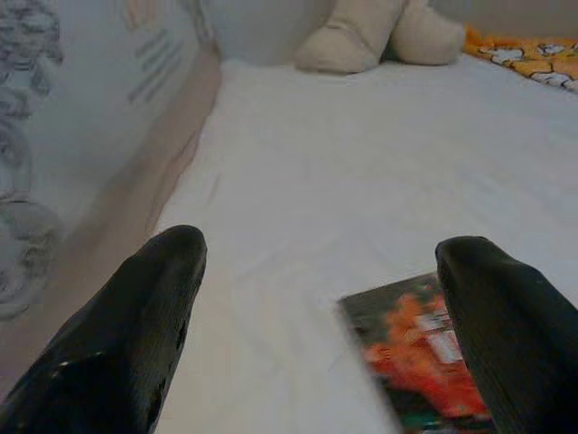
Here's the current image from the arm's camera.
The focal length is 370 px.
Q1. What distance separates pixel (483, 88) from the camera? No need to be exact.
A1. 34 inches

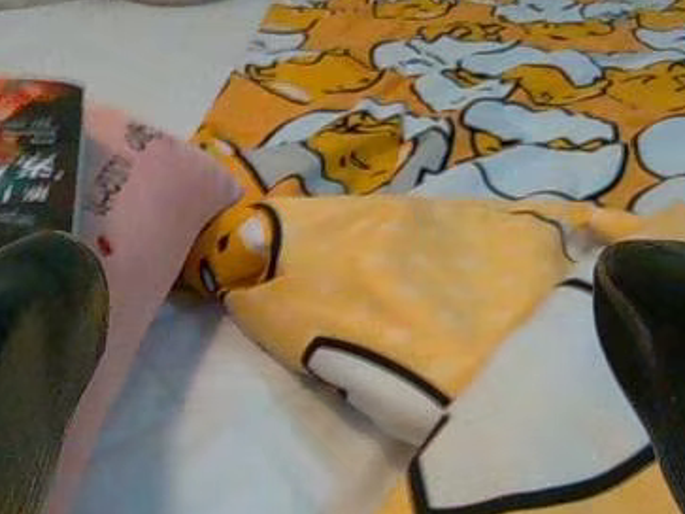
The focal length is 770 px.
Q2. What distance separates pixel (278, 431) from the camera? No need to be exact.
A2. 14 inches

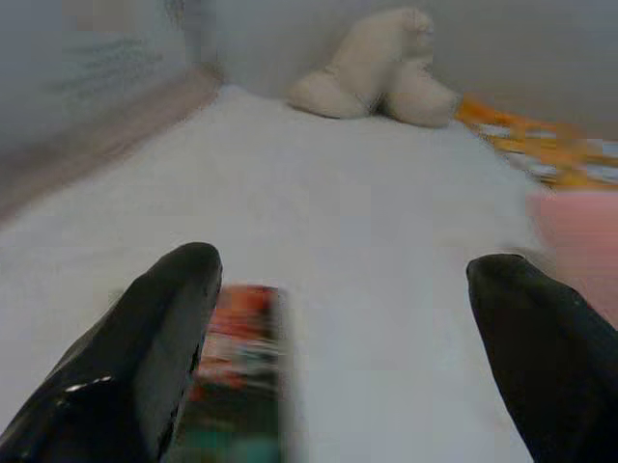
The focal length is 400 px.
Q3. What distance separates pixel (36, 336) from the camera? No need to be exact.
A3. 12 inches

